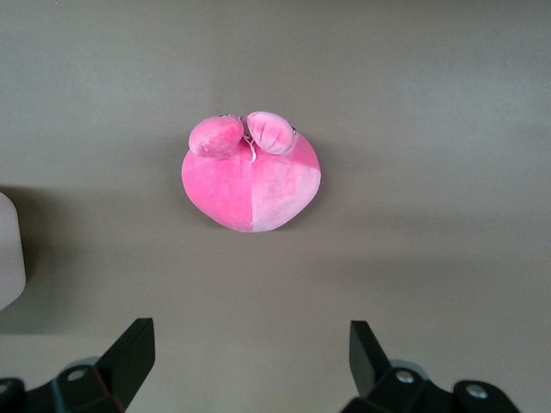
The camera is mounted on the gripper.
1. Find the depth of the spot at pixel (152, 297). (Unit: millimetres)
Approx. 564 mm.
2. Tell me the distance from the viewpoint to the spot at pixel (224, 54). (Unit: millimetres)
Approx. 484 mm.
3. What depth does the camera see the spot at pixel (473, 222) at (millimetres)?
Approx. 539 mm.
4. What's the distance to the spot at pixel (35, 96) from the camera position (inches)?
Approx. 19.5 in.
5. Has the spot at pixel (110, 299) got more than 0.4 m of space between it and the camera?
Yep.
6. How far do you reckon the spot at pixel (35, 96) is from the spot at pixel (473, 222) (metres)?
Approx. 0.709 m.
